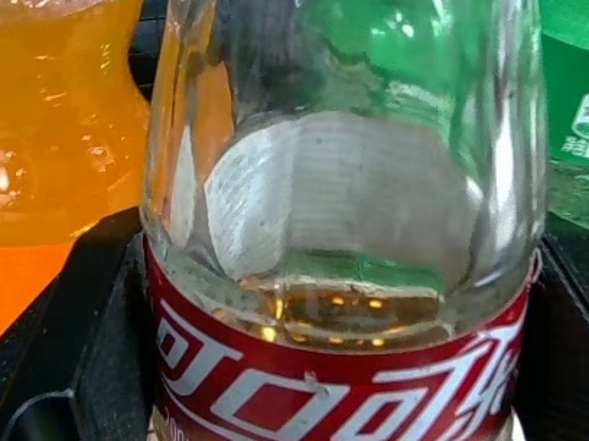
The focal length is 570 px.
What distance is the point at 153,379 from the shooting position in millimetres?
79

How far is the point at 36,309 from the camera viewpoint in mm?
66

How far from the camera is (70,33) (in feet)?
0.376

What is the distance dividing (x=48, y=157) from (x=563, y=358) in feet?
0.349

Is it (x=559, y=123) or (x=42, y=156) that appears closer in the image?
(x=42, y=156)

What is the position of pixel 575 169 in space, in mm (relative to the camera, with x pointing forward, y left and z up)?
(173, -84, 16)

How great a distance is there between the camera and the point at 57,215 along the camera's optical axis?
130 mm

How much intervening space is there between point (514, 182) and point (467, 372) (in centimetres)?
2.1

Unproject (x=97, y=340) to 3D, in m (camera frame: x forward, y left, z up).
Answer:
(0.063, 0.022, -0.013)

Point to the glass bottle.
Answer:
[344, 263]

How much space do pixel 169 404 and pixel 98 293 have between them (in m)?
0.017

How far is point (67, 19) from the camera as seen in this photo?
11.3 cm

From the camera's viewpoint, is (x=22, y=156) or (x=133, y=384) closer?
(x=133, y=384)

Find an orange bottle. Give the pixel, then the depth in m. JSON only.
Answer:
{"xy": [3, 104], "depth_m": 0.116}

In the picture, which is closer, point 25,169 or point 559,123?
point 25,169

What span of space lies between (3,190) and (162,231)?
0.080 meters

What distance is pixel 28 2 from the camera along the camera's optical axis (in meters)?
0.108

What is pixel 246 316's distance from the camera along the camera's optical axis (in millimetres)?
61

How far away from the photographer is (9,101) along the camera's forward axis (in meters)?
0.115
